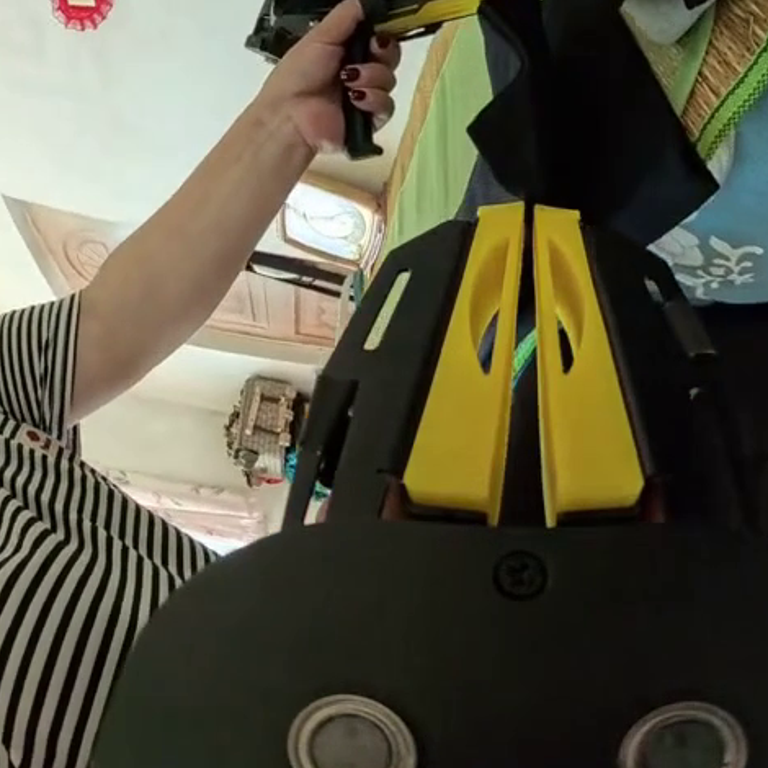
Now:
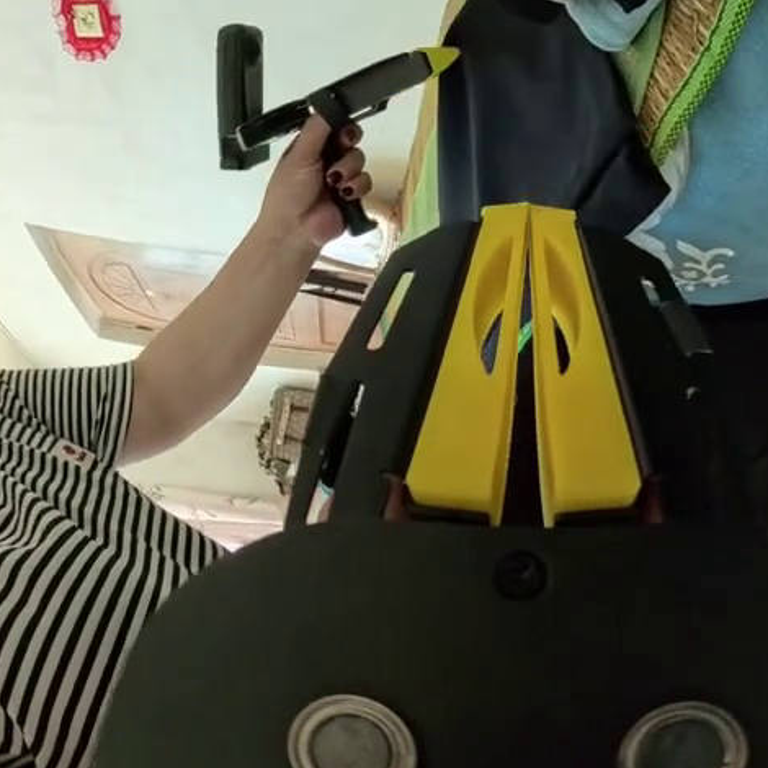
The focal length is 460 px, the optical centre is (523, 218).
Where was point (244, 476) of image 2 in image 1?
[211, 465]
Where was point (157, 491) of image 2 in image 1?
[123, 476]
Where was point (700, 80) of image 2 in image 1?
[756, 80]
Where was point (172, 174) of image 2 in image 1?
[153, 151]
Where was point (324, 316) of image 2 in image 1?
[299, 306]
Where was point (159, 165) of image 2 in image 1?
[142, 143]
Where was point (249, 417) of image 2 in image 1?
[218, 406]
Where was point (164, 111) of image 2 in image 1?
[151, 87]
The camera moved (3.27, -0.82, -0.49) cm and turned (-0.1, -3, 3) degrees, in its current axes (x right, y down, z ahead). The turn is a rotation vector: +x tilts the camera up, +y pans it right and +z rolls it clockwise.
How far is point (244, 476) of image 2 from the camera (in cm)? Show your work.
Match in image 1: (211, 465)
Lens distortion: too large to triangulate
Estimated depth ~ 256.4 cm
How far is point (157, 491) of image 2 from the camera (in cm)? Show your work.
Match in image 1: (123, 476)
Lens distortion: too large to triangulate
Estimated depth ~ 223.5 cm
